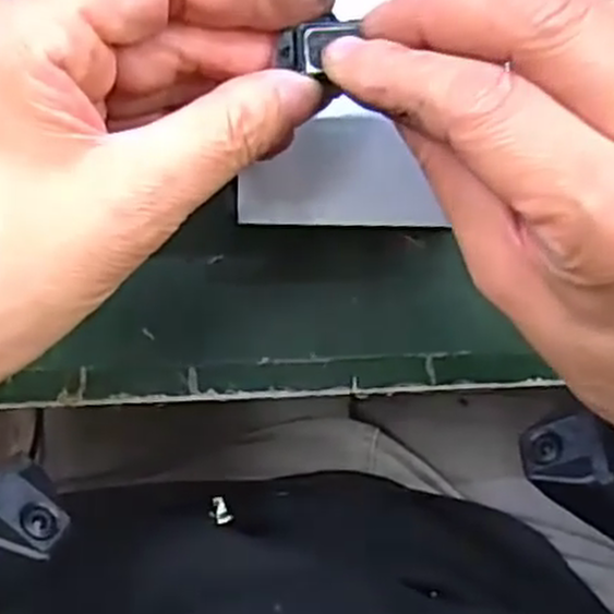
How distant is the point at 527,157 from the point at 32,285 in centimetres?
11.0

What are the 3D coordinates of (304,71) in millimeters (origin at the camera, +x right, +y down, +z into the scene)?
(-1, -60, 222)

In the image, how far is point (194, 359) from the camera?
0.31 m

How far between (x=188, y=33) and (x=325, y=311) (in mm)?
125

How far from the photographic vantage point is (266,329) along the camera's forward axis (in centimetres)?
31.1

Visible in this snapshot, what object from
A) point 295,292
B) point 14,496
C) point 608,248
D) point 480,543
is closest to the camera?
point 608,248

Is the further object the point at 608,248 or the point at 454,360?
the point at 454,360

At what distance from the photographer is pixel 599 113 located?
18.6cm

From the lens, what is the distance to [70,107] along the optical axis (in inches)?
7.62

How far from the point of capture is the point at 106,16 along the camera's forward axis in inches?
7.62

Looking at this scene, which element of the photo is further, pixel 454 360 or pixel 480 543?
pixel 480 543

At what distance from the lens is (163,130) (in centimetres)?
20.5

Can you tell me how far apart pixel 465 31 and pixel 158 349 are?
15.8 cm

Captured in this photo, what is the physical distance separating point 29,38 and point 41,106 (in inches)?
0.57

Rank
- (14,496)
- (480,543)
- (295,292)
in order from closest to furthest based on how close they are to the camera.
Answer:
(14,496)
(295,292)
(480,543)

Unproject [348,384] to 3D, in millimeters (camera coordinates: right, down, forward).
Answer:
(14, 28, 315)

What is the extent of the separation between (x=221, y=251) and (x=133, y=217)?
10.9 cm

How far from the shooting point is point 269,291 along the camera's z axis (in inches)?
12.20

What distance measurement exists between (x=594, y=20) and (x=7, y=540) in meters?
0.19

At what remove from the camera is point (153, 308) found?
302 millimetres

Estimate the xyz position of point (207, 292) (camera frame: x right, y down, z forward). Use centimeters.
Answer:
(-3.5, -0.5, 30.6)

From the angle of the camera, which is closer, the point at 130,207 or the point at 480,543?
the point at 130,207

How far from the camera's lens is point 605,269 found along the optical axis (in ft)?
0.61
